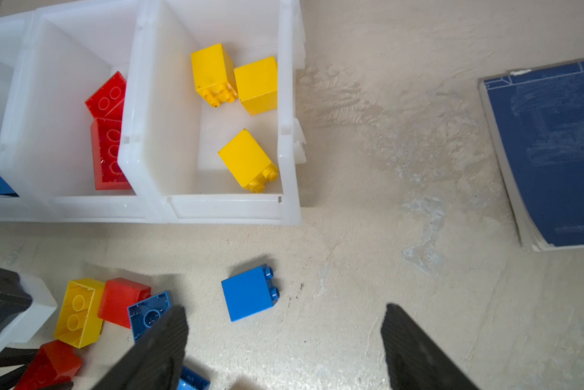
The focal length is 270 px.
- If only the yellow lego seen at <80, 325> can be moved, which way, right or left, should it go in the camera image to line up with the gripper? Return JSON.
- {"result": "right"}
- Cutting the photo along a vertical line between the yellow lego seen at <80, 325> and the stray blue brick seen at <250, 293>, which half, left or right, would the yellow lego seen at <80, 325> end up in? Return JSON.
- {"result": "left"}
- Drag the red lego seen at <125, 293> horizontally toward the nearest side edge of the frame. Which of its sides is at the front, right or left? Return JSON.
- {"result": "left"}
- A cursor meant for the stray blue brick seen at <250, 293> was placed on the red lego seen at <125, 293> by mistake. Which direction, as seen in this photo, corrects it: right or left? Return JSON.
- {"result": "right"}
